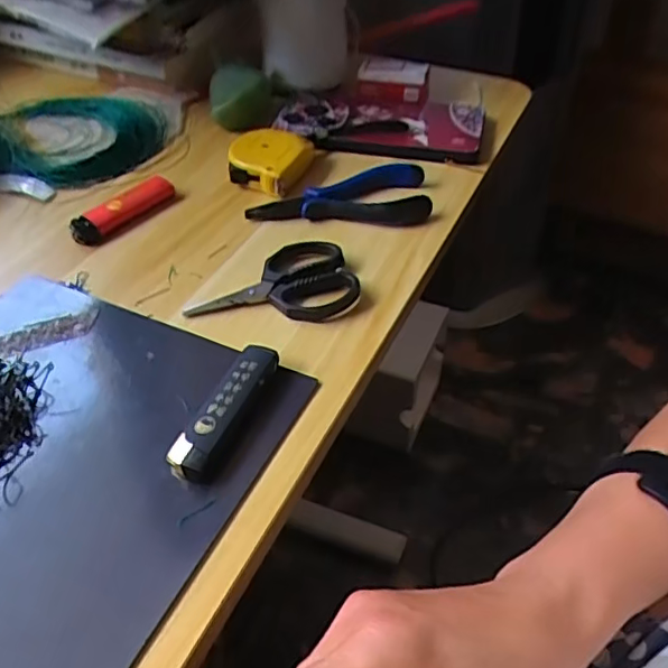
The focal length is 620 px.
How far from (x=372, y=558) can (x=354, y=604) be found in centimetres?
91.9

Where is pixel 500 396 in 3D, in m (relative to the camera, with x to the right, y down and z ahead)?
(0.369, 0.138, 1.384)

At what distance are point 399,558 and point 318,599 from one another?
15.8 centimetres

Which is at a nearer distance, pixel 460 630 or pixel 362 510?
pixel 460 630

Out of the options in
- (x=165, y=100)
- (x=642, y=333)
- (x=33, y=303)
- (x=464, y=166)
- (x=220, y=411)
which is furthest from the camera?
(x=642, y=333)

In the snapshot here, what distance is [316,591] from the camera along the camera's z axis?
1.076 metres

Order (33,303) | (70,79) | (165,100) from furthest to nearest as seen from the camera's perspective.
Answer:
(70,79), (165,100), (33,303)

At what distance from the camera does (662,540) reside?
0.289 meters

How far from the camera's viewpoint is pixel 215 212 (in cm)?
42.7

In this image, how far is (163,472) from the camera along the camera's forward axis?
283mm

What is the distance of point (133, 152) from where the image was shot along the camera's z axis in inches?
18.97

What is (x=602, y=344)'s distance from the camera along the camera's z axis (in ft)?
4.862

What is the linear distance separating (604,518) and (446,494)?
94.0 cm

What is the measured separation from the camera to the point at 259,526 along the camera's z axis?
266 mm

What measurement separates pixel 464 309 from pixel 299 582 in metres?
0.810

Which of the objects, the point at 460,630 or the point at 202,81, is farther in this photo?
the point at 202,81

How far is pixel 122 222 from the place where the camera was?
1.359ft

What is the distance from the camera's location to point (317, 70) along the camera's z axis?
22.28 inches

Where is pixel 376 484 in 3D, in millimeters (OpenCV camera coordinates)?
(81, 289, 1194)

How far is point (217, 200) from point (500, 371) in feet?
3.672

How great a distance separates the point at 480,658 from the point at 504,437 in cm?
114.0

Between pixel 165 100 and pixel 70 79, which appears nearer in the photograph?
pixel 165 100

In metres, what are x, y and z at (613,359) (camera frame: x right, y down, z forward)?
(0.653, 0.059, 1.456)
